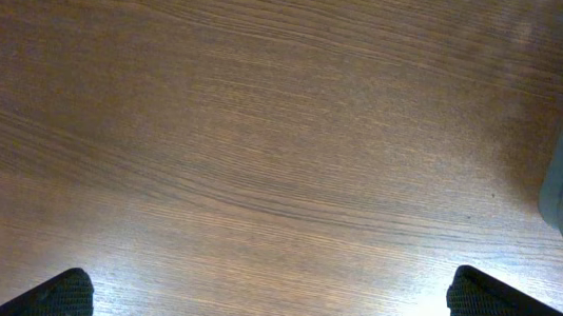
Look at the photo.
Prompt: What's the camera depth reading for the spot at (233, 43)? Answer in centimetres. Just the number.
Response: 31.7

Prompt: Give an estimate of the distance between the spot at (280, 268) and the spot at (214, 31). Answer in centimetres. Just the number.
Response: 23.9

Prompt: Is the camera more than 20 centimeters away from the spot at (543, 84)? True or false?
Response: True

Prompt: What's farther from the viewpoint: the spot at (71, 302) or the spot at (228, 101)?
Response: spot at (228, 101)

